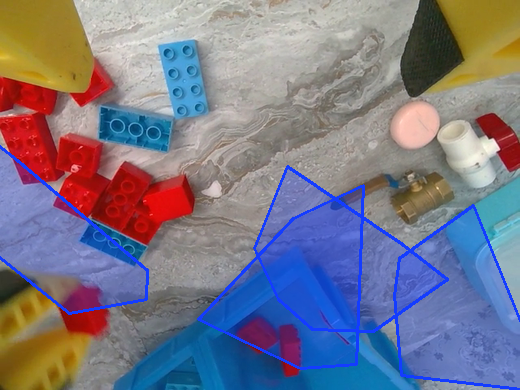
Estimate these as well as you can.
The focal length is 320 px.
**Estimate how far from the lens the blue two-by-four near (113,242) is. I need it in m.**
about 0.338 meters

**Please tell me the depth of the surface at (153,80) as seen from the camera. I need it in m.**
about 0.294 meters

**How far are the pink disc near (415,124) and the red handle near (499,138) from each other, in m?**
about 0.084 meters

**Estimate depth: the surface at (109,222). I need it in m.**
about 0.324 meters

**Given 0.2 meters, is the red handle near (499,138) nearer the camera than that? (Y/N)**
N

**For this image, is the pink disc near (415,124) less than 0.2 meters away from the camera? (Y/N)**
N

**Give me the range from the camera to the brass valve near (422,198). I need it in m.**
about 0.344 meters

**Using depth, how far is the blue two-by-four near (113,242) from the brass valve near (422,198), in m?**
about 0.336 meters

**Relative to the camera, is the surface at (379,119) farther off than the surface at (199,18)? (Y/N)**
Y

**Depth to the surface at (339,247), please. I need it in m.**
about 0.397 meters

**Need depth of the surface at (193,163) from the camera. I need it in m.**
about 0.332 meters

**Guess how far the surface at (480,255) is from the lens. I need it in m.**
about 0.336 meters

